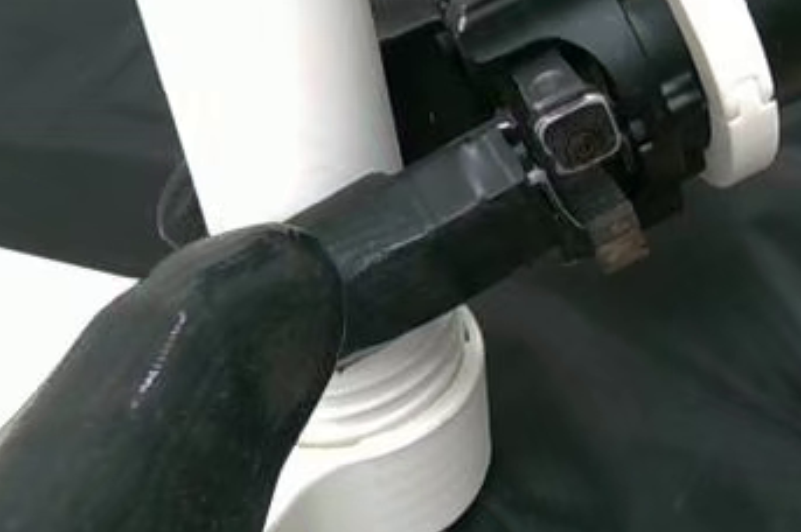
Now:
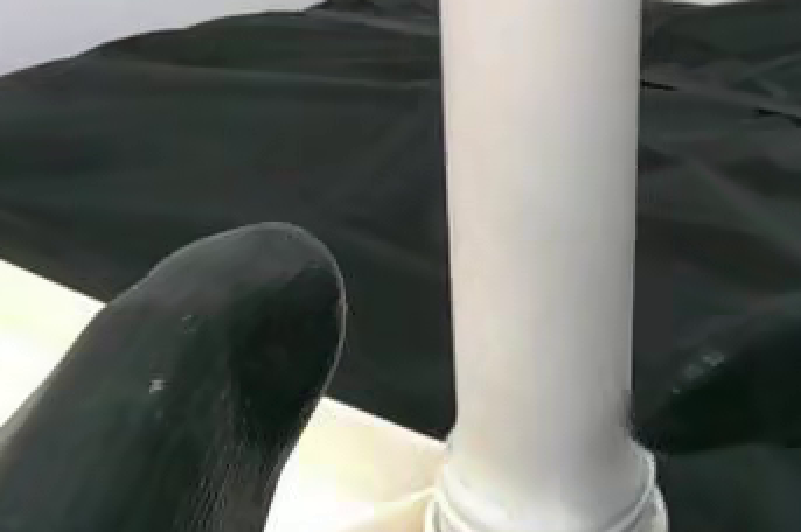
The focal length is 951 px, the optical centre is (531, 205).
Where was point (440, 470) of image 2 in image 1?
hidden
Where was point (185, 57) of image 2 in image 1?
out of view
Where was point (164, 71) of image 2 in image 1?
out of view
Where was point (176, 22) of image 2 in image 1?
out of view
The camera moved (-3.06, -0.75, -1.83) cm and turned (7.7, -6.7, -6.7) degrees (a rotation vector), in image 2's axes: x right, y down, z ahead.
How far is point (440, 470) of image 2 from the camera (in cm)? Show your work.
Match in image 1: hidden, so can't triangulate
Depth by eye ≈ 22.3 cm
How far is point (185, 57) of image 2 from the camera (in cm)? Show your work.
Match in image 1: out of view, so can't triangulate
Depth by eye ≈ 54.6 cm
